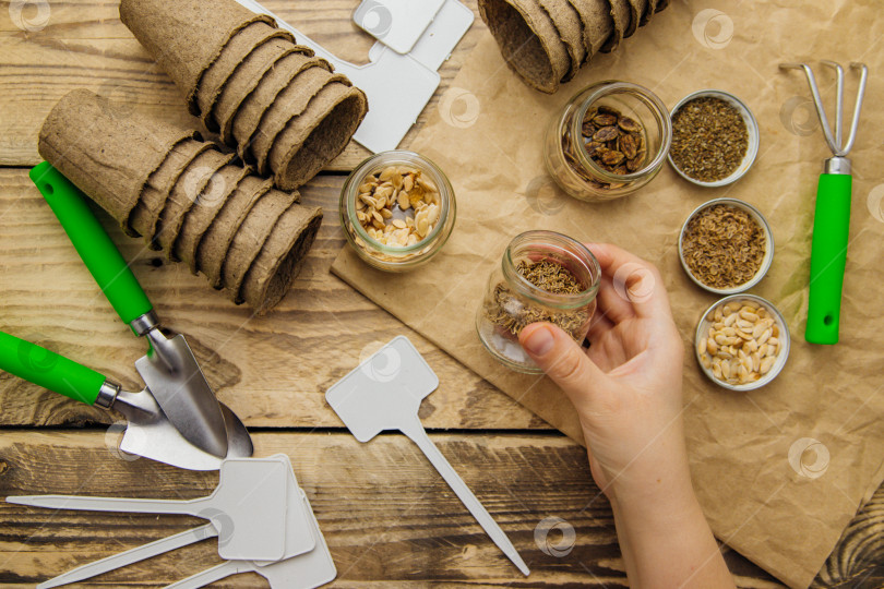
> distance camera point (295, 468)
[metres] Tell me briefly.
Depth: 0.460 m.
> In this picture, how far from the camera is point (109, 279) (metres)? Answer in a sentence.
Its depth is about 0.432 m.
> What depth does the camera see the small metal bowl near (749, 132) at (metres)? Answer in a sentence.
The small metal bowl near (749, 132) sits about 0.461 m away.
> What's the z-distance of the garden tool with green grip near (832, 209) from the camera (metres)? Answer in a sentence.
The depth is 0.449 m.
> If you measured straight from the small metal bowl near (749, 132) to point (403, 283) with a ruler, what would you get (metres)? Tell me briefly.
About 0.250 m.
> The metal bowl of flax seeds near (713, 139): less than 0.8 m from camera? Answer yes or no.
yes
